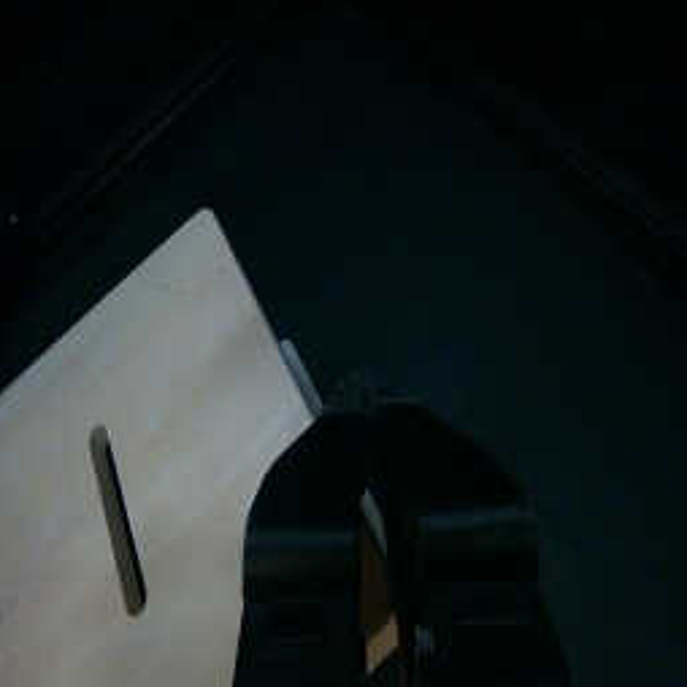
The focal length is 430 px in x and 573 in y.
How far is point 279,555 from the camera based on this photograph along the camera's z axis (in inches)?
2.78

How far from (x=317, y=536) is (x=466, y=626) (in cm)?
2.7

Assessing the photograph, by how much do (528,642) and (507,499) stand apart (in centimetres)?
1.8

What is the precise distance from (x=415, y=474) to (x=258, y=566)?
0.112 ft

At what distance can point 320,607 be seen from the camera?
7.0 cm

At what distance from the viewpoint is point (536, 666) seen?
65 mm

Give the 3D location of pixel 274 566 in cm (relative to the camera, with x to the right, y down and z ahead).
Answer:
(-1.1, 2.8, 7.0)

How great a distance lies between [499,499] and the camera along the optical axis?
0.256ft

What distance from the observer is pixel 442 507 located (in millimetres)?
77

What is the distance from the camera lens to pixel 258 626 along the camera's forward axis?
2.72 inches

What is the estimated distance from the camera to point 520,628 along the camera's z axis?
6.9cm

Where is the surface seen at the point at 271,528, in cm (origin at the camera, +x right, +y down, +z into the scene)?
(-1.2, 2.4, 7.2)

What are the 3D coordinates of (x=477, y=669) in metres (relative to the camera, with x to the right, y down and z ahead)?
(0.021, 0.038, 0.065)

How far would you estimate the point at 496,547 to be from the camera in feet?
0.234

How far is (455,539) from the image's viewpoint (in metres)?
0.072
